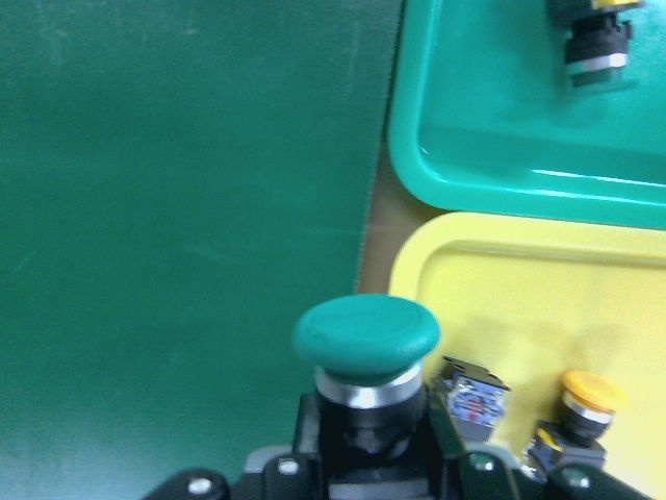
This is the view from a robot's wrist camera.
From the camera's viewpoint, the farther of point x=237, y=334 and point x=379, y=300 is point x=237, y=334.
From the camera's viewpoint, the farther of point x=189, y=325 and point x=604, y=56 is point x=604, y=56.
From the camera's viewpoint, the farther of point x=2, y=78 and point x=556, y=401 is point x=556, y=401.
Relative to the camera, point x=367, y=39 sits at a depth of 0.177 m.
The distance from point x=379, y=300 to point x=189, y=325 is 0.079 m.
